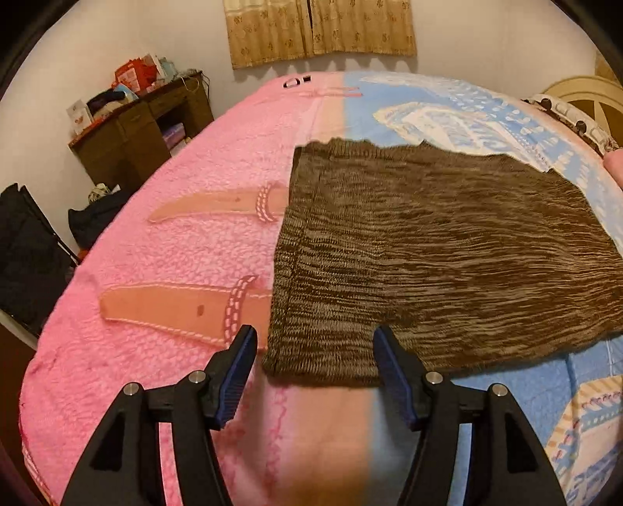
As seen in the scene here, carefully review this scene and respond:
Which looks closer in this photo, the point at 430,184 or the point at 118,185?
the point at 430,184

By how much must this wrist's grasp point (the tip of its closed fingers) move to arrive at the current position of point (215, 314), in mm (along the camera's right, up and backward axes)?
(-65, 4, -18)

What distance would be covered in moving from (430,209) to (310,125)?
26.2 centimetres

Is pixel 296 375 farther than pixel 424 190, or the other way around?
pixel 424 190

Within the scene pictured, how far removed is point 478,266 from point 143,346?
0.791 ft

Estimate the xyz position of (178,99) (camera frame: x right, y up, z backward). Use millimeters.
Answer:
(-1049, 1318, -1300)

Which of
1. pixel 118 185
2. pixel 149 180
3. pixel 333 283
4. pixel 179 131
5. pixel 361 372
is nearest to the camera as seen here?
pixel 361 372

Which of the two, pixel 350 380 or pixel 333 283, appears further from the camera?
pixel 333 283

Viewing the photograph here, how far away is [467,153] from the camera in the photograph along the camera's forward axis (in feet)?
0.83

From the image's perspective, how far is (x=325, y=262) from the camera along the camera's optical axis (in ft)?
0.46

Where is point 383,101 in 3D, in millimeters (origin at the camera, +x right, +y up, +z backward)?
(157, 372, -425)

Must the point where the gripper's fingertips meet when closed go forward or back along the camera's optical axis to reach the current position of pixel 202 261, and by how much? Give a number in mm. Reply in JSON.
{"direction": "forward", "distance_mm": 48}

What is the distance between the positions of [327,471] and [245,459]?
0.143 feet

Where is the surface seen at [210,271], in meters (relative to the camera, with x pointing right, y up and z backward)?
(-0.078, -0.002, -0.172)

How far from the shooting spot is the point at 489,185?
185 mm

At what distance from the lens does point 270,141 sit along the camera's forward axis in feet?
1.01

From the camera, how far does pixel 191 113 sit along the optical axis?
1519 mm

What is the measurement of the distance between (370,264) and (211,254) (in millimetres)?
124

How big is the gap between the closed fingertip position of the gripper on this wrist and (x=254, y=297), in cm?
4.8

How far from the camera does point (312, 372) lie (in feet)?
0.38

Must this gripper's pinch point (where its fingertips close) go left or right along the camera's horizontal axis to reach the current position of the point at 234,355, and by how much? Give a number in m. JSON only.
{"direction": "left", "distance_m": 0.032}

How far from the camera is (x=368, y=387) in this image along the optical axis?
0.12m

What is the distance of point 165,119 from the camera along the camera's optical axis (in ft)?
4.52

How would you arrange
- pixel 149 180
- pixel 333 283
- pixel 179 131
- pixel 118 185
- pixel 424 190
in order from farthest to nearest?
pixel 179 131
pixel 118 185
pixel 149 180
pixel 424 190
pixel 333 283

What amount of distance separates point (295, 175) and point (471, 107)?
59.6 centimetres

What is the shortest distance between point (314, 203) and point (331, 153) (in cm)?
9.5

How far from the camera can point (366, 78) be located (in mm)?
701
